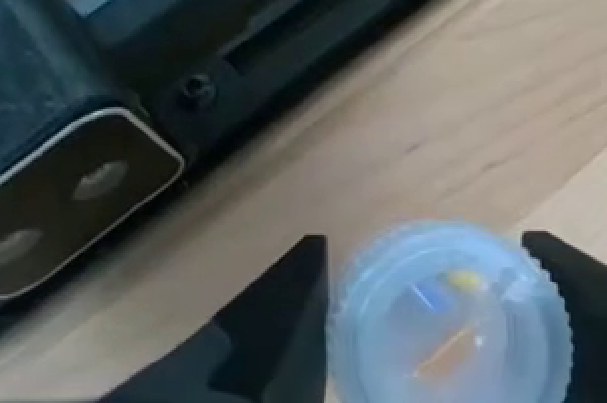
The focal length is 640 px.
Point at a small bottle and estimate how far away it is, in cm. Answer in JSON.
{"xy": [447, 321], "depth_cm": 8.2}
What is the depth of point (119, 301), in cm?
14.0
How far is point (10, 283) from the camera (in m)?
0.115
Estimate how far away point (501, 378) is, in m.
0.080
